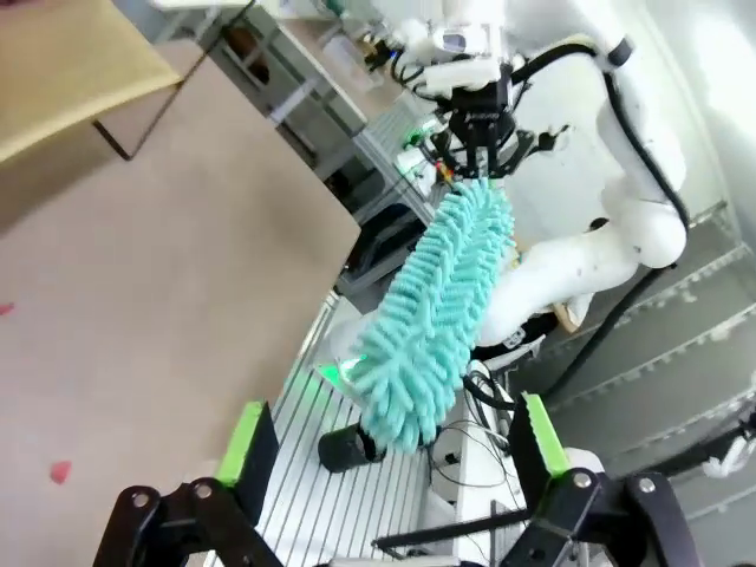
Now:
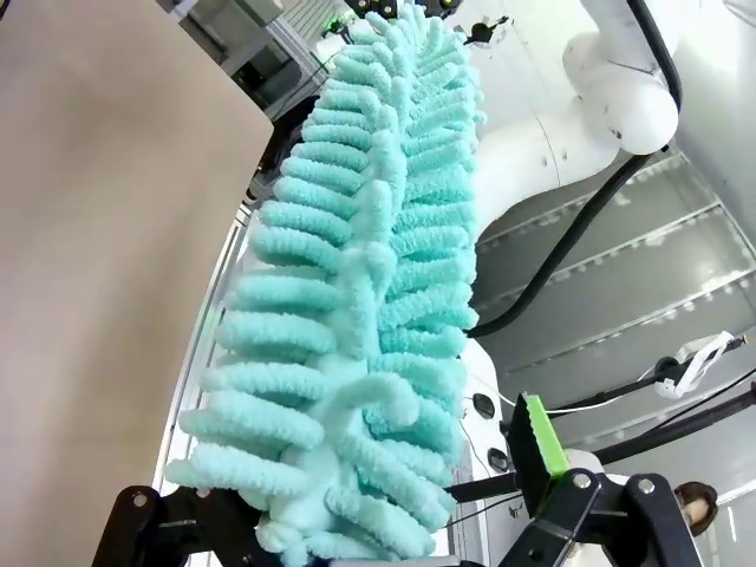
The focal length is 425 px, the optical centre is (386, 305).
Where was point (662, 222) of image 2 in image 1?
[725, 316]
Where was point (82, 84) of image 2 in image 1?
[206, 181]
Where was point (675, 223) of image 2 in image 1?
[738, 316]
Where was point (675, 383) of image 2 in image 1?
[719, 462]
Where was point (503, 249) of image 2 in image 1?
[576, 351]
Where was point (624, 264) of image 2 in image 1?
[690, 360]
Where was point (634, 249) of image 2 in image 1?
[700, 345]
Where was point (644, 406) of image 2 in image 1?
[705, 495]
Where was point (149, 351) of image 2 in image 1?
[251, 387]
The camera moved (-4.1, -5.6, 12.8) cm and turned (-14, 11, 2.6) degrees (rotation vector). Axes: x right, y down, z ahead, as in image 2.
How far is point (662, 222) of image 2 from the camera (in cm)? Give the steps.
In image 1: (725, 316)
Lens distortion: too large to triangulate
Estimated depth ≈ 237.8 cm
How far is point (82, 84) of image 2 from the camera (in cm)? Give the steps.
In image 1: (206, 181)
Lens distortion: too large to triangulate
Estimated depth ≈ 40.3 cm
